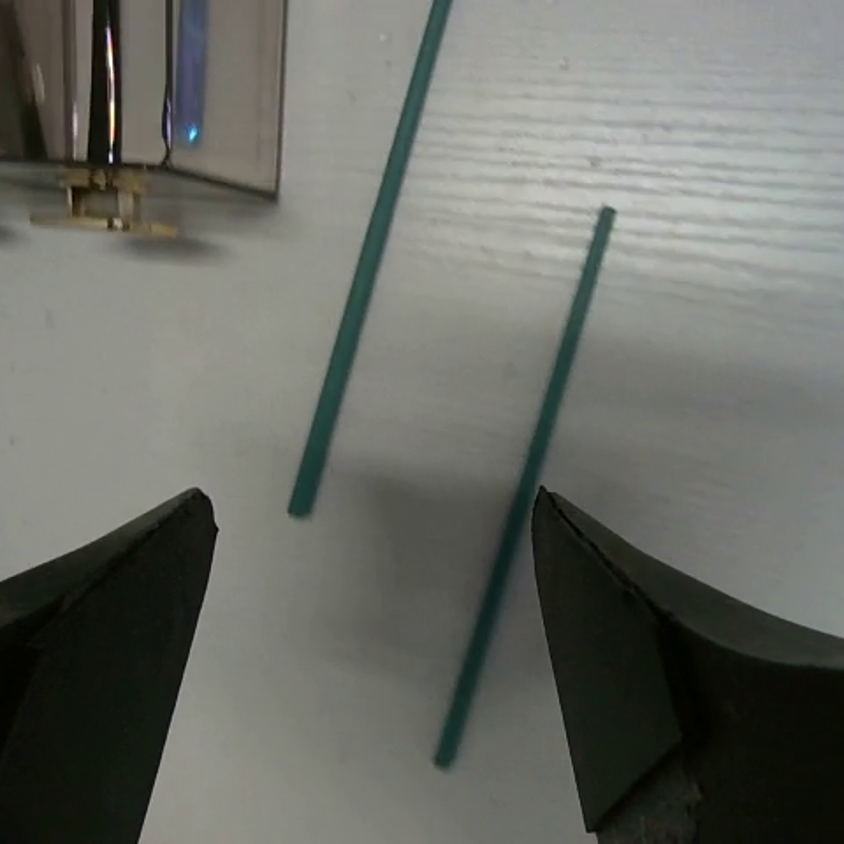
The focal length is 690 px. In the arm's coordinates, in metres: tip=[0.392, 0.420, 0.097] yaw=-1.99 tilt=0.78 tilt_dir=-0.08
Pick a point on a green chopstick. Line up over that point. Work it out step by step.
Green chopstick: at (567, 352)
Where the gripper would land: (452, 450)
Gap right in the image ~ 0.034 m
Gap up in the image ~ 0.032 m
Image right, in the arm's axes = (cos(yaw), sin(yaw)) = (cos(-1.99), sin(-1.99)) = (-0.407, -0.913)
Image up, in the arm's axes = (-sin(yaw), cos(yaw)) = (0.913, -0.407)
Move = gap right * image right + gap up * image up = 0.034 * (-0.407, -0.913) + 0.032 * (0.913, -0.407) = (0.015, -0.044) m
New position = tip + move = (0.392, 0.420) + (0.015, -0.044) = (0.407, 0.376) m
Distance to move = sqrt(0.015**2 + (-0.044)**2) = 0.046 m
Lined up before the move (within 0.02 m)? 0.046 >= 0.02, so no
